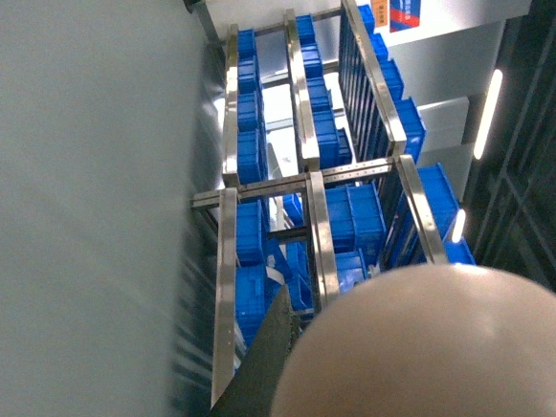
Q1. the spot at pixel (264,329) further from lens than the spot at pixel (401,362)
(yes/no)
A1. Yes

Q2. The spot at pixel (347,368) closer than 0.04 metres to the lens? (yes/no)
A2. No

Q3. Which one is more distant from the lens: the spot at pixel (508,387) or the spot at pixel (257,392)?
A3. The spot at pixel (257,392)

